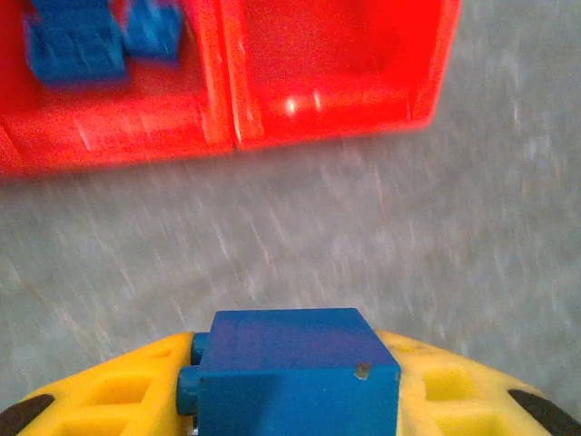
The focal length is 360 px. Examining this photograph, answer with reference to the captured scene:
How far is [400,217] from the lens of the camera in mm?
234

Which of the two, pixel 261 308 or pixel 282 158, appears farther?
pixel 282 158

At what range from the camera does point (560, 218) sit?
0.249 meters

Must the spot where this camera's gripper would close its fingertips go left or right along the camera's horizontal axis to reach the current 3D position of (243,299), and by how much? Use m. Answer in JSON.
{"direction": "left", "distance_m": 0.026}

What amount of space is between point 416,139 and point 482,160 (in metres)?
0.050

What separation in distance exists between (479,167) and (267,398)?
0.790 feet

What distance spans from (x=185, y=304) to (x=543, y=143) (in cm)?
27.4

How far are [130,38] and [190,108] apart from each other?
0.074 m

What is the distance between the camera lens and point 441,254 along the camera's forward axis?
232 millimetres

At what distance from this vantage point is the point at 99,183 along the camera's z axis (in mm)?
213

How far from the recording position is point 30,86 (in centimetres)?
20.4

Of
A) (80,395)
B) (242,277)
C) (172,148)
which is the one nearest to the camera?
(80,395)

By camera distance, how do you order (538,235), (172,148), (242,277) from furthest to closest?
(538,235), (242,277), (172,148)

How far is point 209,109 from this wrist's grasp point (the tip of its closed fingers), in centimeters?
13.2

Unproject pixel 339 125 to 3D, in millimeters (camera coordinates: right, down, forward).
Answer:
(31, -54, 206)

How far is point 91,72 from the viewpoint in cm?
20.1

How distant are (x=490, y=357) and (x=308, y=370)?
20.7 centimetres

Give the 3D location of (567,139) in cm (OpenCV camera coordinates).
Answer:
(21.0, -5.9, 26.3)

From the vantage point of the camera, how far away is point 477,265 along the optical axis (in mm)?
233

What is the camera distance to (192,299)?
0.206 metres

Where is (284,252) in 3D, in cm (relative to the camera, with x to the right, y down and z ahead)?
(-0.1, 2.1, 21.9)

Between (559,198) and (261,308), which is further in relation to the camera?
(559,198)

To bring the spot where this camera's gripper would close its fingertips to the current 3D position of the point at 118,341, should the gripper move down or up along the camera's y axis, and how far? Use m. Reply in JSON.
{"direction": "down", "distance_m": 0.034}

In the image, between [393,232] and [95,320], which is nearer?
[95,320]

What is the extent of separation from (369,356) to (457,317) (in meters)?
0.183

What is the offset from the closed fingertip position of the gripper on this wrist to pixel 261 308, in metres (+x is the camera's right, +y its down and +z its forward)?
(-0.015, 0.018, 0.117)

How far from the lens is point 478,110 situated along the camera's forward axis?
0.258m
